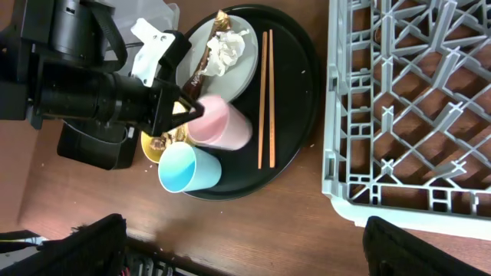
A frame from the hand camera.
1. If the wooden chopstick @ (x=265, y=34) were turned to face toward the cup @ (x=188, y=160), which way would it face in the image, right or left?
(A) left (B) right
A
2. Which piece, right or left, would the wooden chopstick @ (x=265, y=34) land in if the picture were sliced top to bottom at a point between the cup @ (x=188, y=160) and the wooden chopstick @ (x=265, y=34)?
(A) right (B) left
A
3. Rotating the picture 90 degrees counterclockwise, which would sit farther right, the cup @ (x=188, y=160) or the wooden chopstick @ (x=265, y=34)?
(A) the wooden chopstick (B) the cup
B
